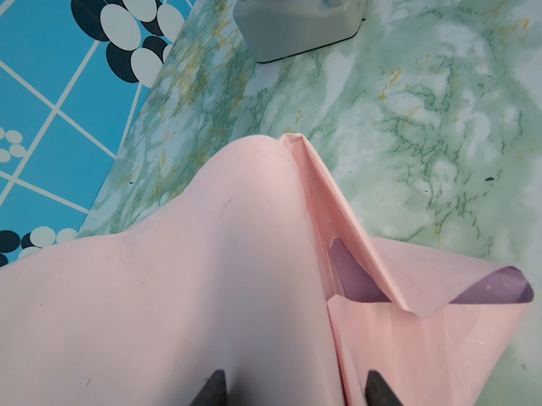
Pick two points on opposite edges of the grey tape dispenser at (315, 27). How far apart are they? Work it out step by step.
Actual span ≈ 11.4 cm
Endpoints: (238, 27), (359, 27)
Span in the image = 359 − 238 = 121 px
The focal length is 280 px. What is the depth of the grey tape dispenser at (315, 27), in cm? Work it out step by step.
Depth = focal length × actual span ÷ span in the image = 280 × 11.4 ÷ 121 = 26.4 cm
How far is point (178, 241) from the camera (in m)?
0.135
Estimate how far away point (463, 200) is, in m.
0.156
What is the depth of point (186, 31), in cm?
43.2
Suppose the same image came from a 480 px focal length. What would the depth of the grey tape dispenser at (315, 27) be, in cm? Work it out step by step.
Depth = focal length × actual span ÷ span in the image = 480 × 11.4 ÷ 121 = 45.2 cm
